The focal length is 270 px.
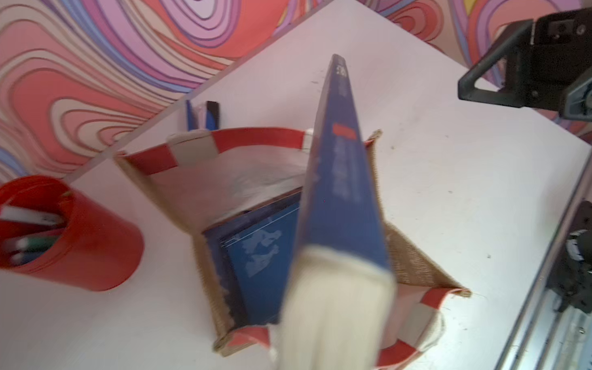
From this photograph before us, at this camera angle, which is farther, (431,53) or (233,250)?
(431,53)

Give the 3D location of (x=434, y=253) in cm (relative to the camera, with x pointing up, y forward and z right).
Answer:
(-11.1, 45.2, 24.0)

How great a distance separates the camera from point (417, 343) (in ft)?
0.75

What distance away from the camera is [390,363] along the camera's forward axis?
0.742 ft

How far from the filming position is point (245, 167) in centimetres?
32.2

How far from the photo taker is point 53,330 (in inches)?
16.04

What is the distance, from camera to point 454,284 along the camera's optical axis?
246 mm

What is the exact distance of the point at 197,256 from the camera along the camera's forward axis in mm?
234

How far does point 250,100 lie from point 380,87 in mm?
293

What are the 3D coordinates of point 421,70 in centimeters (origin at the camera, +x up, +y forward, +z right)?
(25.7, 63.9, 30.5)

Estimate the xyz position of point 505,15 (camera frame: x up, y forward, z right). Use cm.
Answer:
(35.3, 57.8, 46.7)

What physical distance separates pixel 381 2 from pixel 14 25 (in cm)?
79.0

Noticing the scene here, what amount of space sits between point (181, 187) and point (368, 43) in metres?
0.59

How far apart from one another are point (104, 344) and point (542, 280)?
27.28 inches

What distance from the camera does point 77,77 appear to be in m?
0.46

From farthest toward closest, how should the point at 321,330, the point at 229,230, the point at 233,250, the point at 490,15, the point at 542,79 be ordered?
the point at 490,15
the point at 229,230
the point at 233,250
the point at 542,79
the point at 321,330

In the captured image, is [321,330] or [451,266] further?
[451,266]

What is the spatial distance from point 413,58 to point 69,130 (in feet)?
2.39

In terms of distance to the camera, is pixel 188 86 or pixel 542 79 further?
pixel 188 86

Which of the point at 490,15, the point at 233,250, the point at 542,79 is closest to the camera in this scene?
the point at 542,79

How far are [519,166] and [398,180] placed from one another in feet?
0.85

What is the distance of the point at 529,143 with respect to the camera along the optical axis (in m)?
0.55

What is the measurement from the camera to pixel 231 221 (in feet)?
1.36
